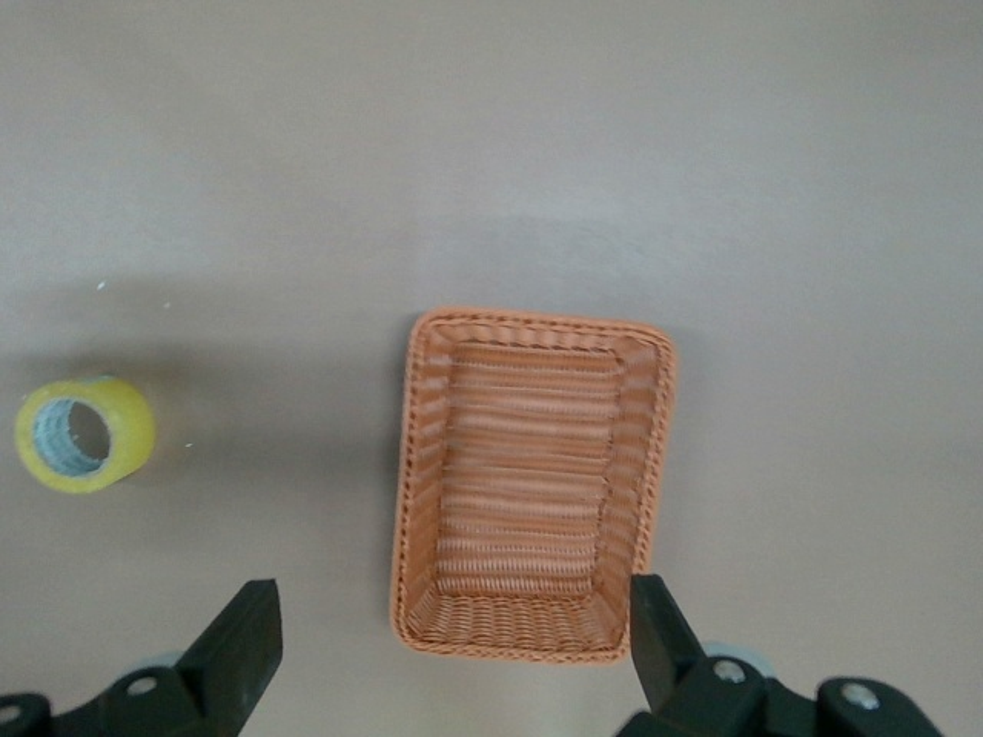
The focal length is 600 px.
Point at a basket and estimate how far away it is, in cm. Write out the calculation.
Position in the image: (538, 413)
Edge pixels: (517, 660), (545, 315)
Apparent size = sqrt((545 - 517)^2 + (660 - 315)^2) = 346 px
Real size ≈ 33.2 cm
Distance from the camera = focal length * real size / apparent size = 600 * 33.2 / 346 = 57.6 cm
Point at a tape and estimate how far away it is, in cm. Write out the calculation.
Position in the image: (52, 452)
Edge pixels: (79, 379), (91, 490)
Apparent size = sqrt((91 - 79)^2 + (490 - 379)^2) = 112 px
Real size ≈ 10.6 cm
Distance from the camera = focal length * real size / apparent size = 600 * 10.6 / 112 = 56.8 cm
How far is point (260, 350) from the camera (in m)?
0.591
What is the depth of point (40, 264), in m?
0.578
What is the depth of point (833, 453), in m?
0.609
